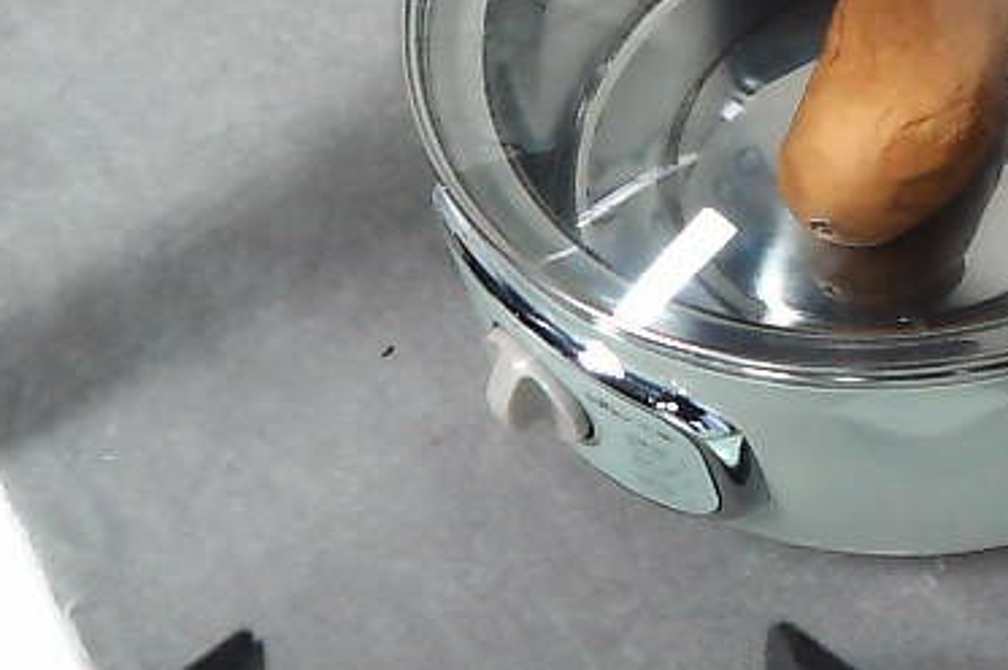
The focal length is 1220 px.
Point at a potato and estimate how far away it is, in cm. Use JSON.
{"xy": [903, 112], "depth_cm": 31.8}
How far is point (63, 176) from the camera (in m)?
0.533
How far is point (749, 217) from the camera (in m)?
0.391
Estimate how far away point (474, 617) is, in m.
0.398
